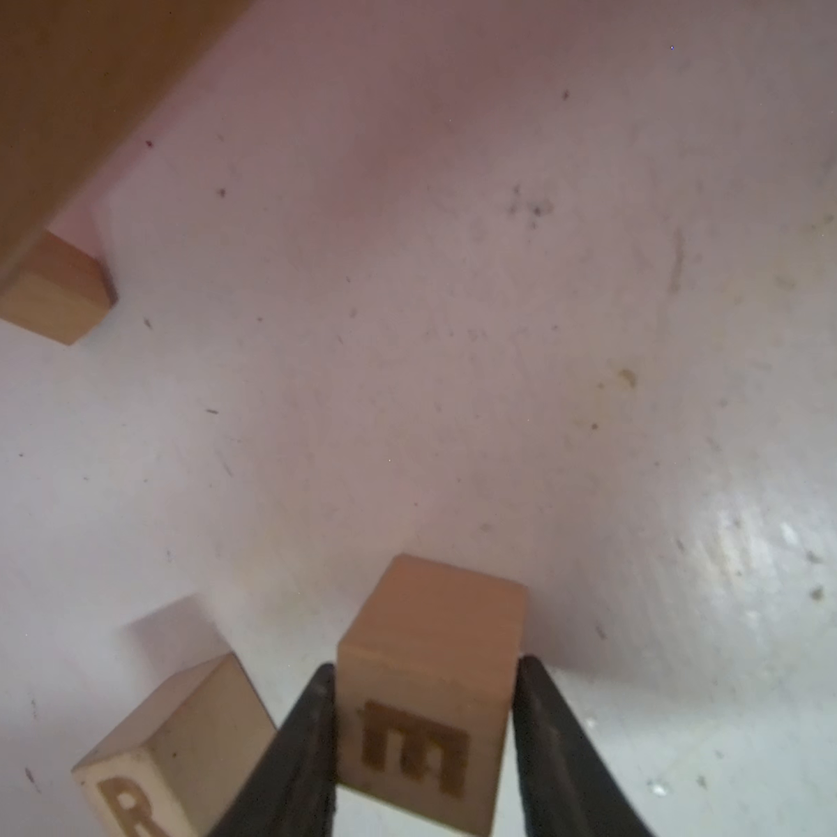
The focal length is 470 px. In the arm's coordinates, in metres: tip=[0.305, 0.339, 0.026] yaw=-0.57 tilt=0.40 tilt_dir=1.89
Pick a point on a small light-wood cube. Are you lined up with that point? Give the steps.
Small light-wood cube: pixel (429, 646)
Spot straight below the gripper: (438, 685)
Gap right in the picture ≈ 0.001 m
Gap up in the picture ≈ 0.016 m
Picture right, in the arm's axes = (cos(yaw), sin(yaw)) = (cos(-0.57), sin(-0.57)) = (0.842, -0.540)
Picture up, in the arm's axes = (-sin(yaw), cos(yaw)) = (0.540, 0.842)
Move = gap right × picture right + gap up × picture up = 0.001 × (0.842, -0.540) + 0.016 × (0.540, 0.842) = (0.009, 0.013) m
Goal = tip + move = (0.305, 0.339) + (0.009, 0.013) = (0.314, 0.352) m
Distance to move = √(0.009² + 0.013²) = 0.016 m
Lined up (within 0.02 m)? 0.016 < 0.02, so yes
